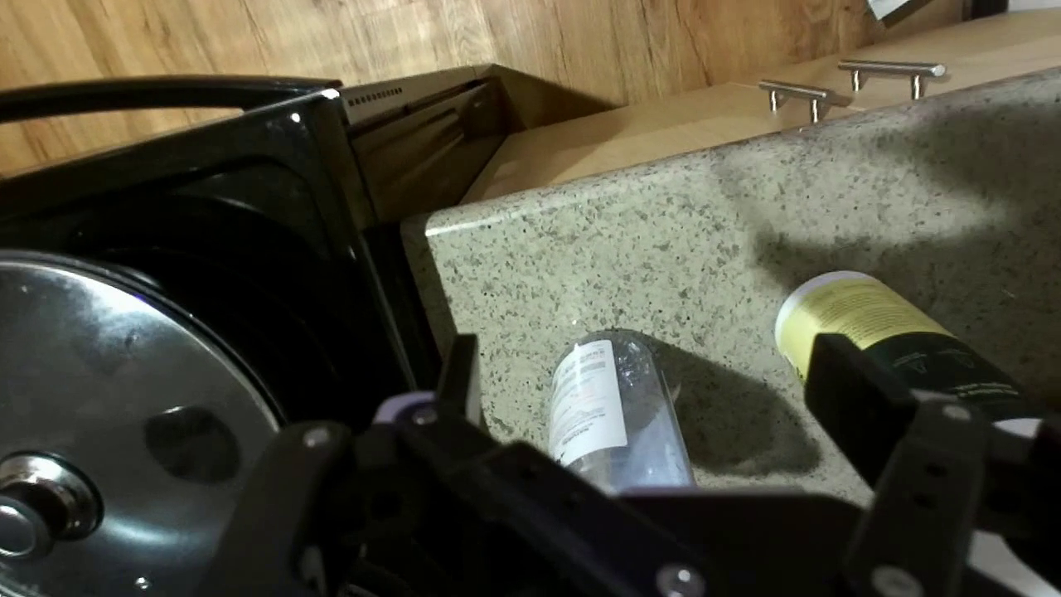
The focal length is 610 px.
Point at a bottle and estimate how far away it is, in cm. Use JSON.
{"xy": [617, 442], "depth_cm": 30.7}
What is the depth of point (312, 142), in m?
0.350
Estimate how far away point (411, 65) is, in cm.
118.9
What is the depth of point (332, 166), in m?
0.360
